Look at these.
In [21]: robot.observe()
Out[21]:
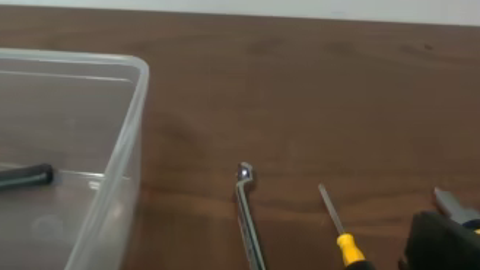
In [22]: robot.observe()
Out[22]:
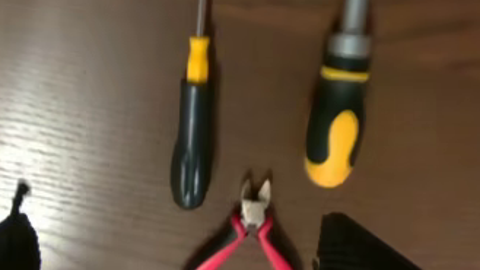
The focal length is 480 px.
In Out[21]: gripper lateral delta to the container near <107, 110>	Left: 4.8 centimeters.
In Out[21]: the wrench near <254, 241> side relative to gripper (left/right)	Right.
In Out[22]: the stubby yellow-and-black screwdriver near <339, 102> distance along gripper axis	14.9 centimeters.
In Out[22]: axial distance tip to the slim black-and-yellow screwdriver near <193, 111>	15.5 centimeters.
